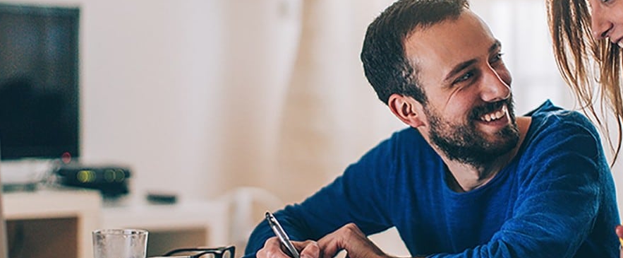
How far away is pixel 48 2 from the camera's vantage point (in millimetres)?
3600

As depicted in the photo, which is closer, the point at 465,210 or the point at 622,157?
the point at 465,210

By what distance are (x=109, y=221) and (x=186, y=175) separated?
0.76 meters

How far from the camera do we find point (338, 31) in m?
3.79

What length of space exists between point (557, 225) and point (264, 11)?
2.97 metres

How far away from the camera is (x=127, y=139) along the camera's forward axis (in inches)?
151

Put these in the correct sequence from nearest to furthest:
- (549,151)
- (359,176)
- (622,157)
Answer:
(549,151)
(359,176)
(622,157)

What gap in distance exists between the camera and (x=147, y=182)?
155 inches

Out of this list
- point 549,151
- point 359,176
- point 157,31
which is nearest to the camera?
point 549,151

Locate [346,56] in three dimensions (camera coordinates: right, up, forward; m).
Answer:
(0.13, 0.28, 3.76)

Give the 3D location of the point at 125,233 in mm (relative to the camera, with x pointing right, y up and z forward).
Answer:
(-281, -158, 1484)

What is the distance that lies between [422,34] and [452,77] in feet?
0.30

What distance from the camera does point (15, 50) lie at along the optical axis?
339cm

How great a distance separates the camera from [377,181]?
1.80 m

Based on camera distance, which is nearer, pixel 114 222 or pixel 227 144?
pixel 114 222

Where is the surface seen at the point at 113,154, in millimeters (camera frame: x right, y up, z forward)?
(-766, -98, 3814)

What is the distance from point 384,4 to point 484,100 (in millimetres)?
2102

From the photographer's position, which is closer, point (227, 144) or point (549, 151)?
point (549, 151)

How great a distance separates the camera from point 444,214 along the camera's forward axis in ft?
5.39

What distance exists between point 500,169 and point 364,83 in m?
2.10

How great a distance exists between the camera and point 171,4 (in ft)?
12.9

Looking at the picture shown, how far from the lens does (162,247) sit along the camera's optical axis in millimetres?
3535

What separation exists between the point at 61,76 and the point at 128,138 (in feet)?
1.51
